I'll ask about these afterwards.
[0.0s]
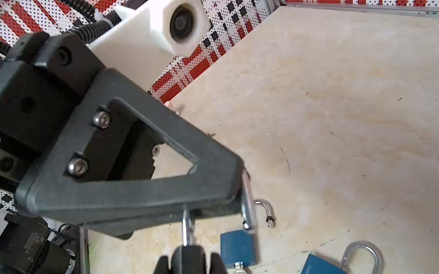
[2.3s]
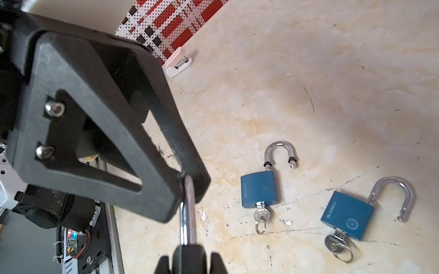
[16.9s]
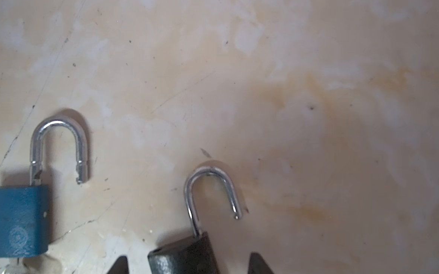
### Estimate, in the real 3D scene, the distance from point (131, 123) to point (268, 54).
8cm

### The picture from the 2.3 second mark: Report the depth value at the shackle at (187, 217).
9cm

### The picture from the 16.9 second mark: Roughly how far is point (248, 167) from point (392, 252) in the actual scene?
7cm

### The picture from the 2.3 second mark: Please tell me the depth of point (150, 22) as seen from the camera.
64cm

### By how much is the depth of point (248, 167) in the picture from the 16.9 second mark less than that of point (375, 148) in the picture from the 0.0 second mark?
22cm

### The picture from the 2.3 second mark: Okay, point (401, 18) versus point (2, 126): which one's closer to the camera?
point (2, 126)

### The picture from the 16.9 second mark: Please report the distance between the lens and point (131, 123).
14cm

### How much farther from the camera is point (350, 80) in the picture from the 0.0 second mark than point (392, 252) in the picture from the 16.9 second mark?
32cm

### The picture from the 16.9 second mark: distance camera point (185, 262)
12cm

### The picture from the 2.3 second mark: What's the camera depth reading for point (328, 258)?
27cm

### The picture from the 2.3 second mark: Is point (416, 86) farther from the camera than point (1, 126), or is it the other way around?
point (416, 86)

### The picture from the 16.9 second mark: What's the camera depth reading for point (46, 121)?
13cm

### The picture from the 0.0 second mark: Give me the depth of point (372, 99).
41cm

